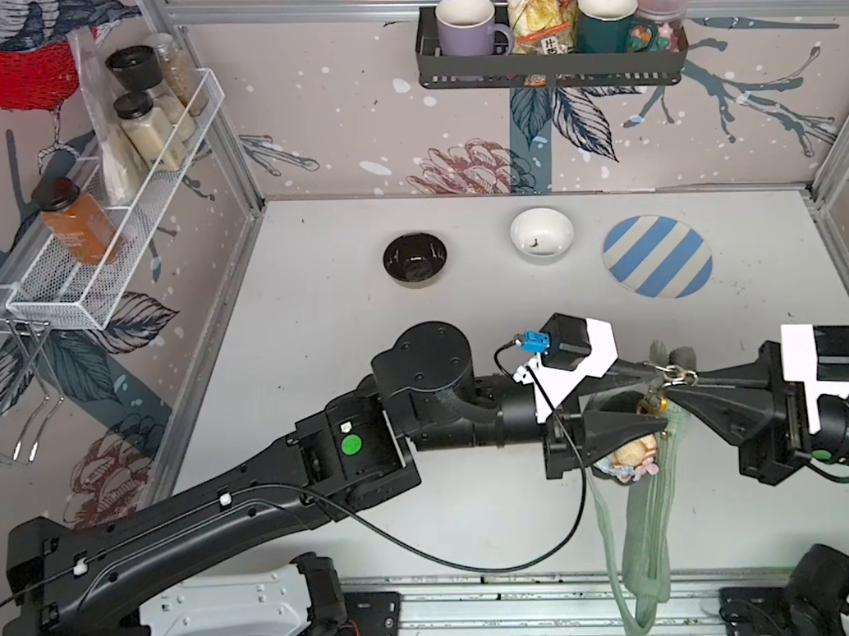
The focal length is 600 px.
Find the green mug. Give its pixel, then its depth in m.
(606, 22), 0.812 m
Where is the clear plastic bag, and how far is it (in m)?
(123, 177), 0.717 m
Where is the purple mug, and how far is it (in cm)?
(466, 27), 82.1 cm
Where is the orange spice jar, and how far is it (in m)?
(84, 231), 0.682 m
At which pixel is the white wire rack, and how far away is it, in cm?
(98, 263), 66.3 cm
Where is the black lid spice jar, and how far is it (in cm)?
(137, 70), 78.4 cm
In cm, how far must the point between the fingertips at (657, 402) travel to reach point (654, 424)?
2.7
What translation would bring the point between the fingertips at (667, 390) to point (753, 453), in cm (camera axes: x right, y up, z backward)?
6.6, -4.8, 1.2
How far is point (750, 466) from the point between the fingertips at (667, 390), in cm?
8.6
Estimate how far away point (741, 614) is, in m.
0.744
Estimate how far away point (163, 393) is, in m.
0.971
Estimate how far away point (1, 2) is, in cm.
68.1
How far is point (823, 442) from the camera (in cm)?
46.4
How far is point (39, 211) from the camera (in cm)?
66.0
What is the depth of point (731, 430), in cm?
49.7
